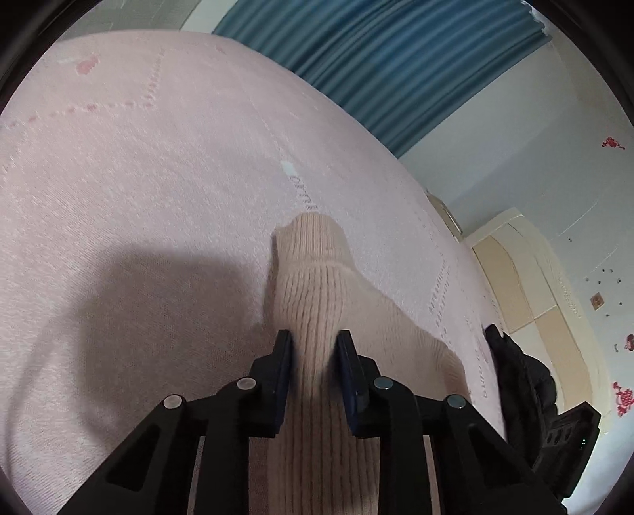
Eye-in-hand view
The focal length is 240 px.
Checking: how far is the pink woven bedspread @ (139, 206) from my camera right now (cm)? 12.8cm
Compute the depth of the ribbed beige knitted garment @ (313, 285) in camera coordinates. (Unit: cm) 14.3cm
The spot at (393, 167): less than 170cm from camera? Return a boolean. true
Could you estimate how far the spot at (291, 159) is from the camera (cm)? 31.1cm
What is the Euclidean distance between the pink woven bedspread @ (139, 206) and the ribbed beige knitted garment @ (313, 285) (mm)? 127mm
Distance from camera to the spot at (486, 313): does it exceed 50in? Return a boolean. false
